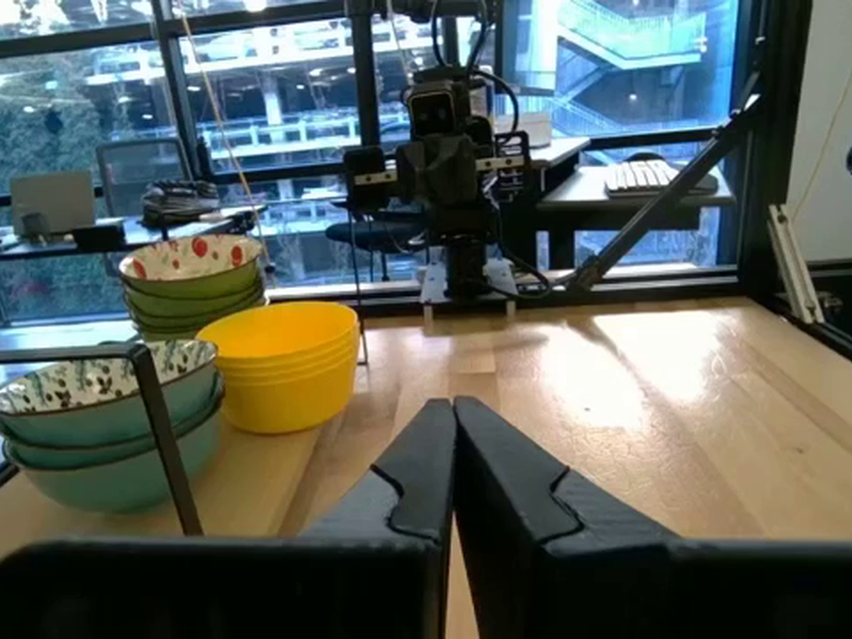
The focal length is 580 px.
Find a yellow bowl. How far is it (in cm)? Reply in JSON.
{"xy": [276, 336], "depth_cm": 45.4}
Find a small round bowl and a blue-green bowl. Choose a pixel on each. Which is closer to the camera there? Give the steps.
Small round bowl: pixel (173, 263), depth: about 51.6 cm
Blue-green bowl: pixel (118, 487), depth: about 29.5 cm
Compare the depths: 29.5 < 51.6
Closer: blue-green bowl
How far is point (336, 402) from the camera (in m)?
0.415
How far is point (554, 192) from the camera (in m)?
1.215
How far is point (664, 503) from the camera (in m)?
0.369
